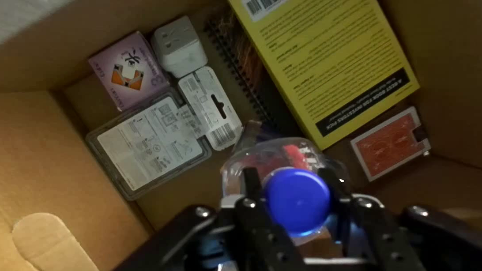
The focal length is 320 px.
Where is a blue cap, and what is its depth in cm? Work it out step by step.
Pixel: (297, 191)
Endpoints: (292, 168), (305, 235)
Size in the image = √((305 - 292)² + (235 - 168)²) = 68 px
Actual size ≈ 3.1 cm
Depth = focal length · actual size / size in the image = 320 · 3.1 / 68 = 14.6 cm
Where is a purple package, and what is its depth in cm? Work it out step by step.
Pixel: (125, 64)
Endpoints: (104, 86), (154, 57)
Size in the image = √((154 - 104)² + (86 - 57)²) = 58 px
Actual size ≈ 6.1 cm
Depth = focal length · actual size / size in the image = 320 · 6.1 / 58 = 33.7 cm
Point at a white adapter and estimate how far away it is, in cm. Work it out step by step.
Pixel: (175, 42)
Endpoints: (167, 24), (189, 72)
Size in the image = √((189 - 167)² + (72 - 24)²) = 53 px
Actual size ≈ 5.8 cm
Depth = focal length · actual size / size in the image = 320 · 5.8 / 53 = 35.0 cm
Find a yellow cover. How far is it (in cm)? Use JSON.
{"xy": [325, 40], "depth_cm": 36.8}
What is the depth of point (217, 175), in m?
0.430
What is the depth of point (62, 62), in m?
0.306
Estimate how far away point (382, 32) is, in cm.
36.8
